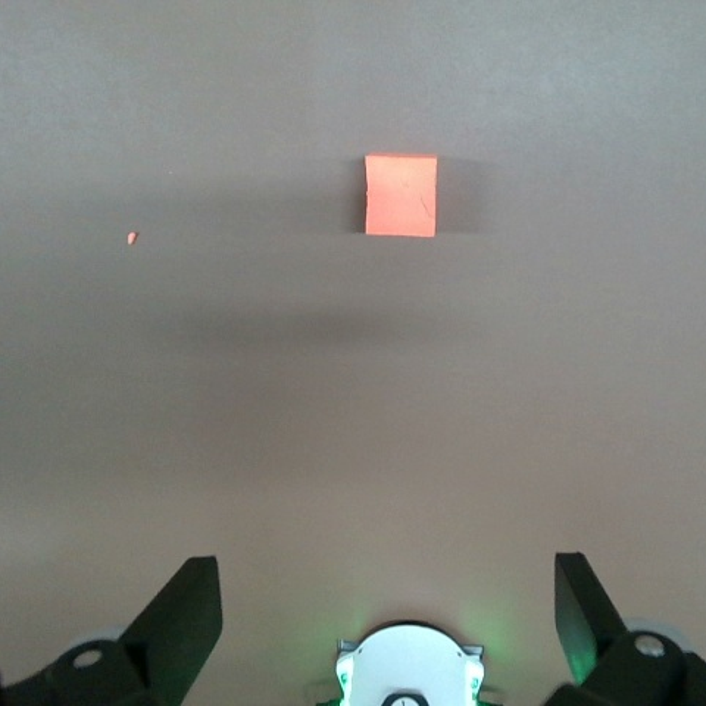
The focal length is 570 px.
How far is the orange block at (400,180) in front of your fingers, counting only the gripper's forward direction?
I'd say 346mm.
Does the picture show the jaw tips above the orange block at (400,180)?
No.
